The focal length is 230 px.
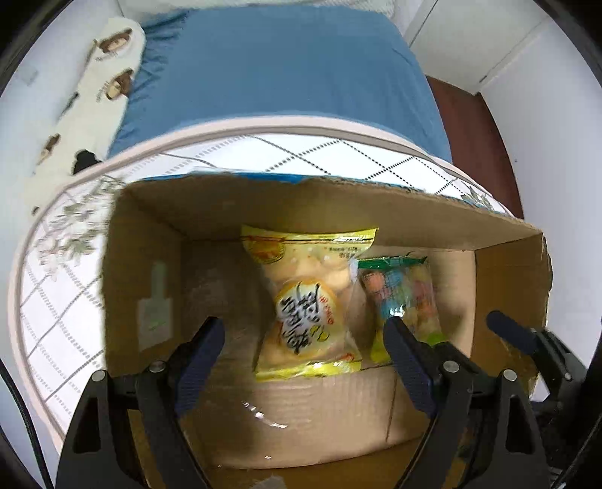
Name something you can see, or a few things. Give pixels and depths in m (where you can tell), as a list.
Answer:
- blue sheet [286,64]: 0.587 m
- white diamond-pattern cloth [57,301]
- open cardboard box [339,211]: 0.125 m

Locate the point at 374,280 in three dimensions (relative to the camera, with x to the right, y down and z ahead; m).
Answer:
(0.059, 0.021, 0.182)

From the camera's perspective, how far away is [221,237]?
17.2 cm

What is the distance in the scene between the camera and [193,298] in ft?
0.558

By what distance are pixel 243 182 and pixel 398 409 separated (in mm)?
256

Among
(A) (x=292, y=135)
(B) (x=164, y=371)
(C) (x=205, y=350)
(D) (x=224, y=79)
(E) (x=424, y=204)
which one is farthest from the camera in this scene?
(D) (x=224, y=79)

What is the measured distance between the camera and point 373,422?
18.9 cm

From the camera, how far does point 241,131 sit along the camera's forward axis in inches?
9.39

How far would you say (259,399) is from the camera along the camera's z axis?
174mm

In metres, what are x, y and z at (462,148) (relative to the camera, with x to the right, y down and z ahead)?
(1.032, -0.682, 1.113)

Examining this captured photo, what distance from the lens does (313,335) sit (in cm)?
15.0

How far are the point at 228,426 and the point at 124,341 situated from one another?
0.143m

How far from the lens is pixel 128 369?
0.083 meters

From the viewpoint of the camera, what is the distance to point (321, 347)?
0.155m

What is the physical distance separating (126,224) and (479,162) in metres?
1.759

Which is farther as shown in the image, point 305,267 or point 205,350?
point 305,267

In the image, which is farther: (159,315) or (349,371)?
(349,371)
